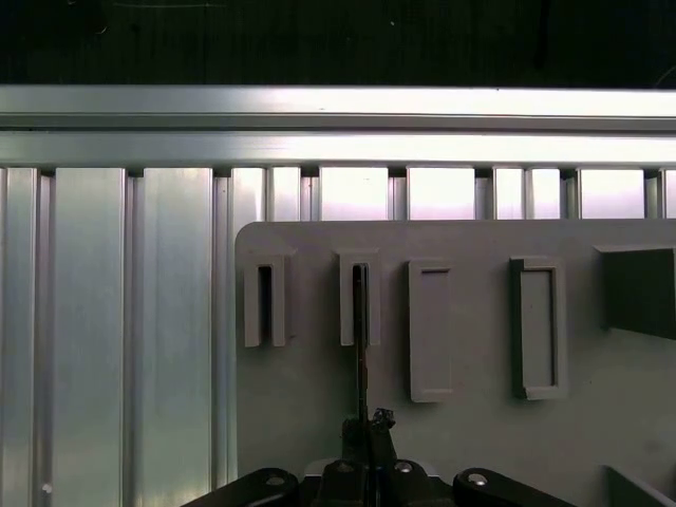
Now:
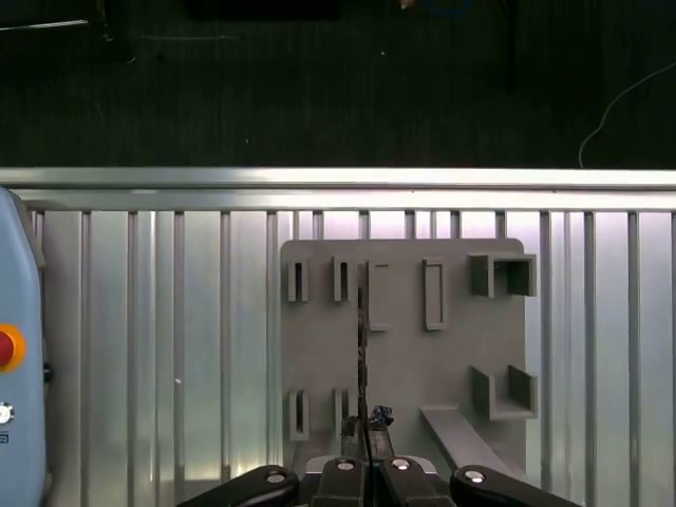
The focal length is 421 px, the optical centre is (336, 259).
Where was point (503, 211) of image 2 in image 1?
[657, 170]
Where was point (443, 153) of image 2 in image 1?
hidden
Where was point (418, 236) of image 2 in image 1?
[500, 215]
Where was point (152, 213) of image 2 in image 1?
out of view
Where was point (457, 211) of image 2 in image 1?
[573, 170]
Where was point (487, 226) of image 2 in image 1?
[628, 197]
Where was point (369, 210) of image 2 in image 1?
[407, 167]
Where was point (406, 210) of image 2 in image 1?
[477, 167]
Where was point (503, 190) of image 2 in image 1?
[654, 133]
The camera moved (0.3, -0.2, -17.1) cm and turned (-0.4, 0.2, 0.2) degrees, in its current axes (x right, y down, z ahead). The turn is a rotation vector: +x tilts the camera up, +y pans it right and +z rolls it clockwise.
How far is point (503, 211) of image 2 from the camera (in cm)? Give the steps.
Match in image 1: (657, 170)
Lens distortion: small
Without the rotation = (657, 170) rotated by (0.4, -0.2, -0.2) degrees = (655, 166)
Disparity in x = 655 − 503 = 152 px
Pixels from centre = 655 − 336 = 319 px
Depth = (focal length × move right − pixels from centre × move ahead) / disparity = (421 × 0.3 − 319 × (-17.1)) / 152 = (126.3 − (-5454.9)) / 152 = 5581.2 / 152 = 36.7 cm
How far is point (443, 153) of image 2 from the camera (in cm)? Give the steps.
Match in image 1: hidden, so can't triangulate
Depth by eye ≈ 118.4 cm
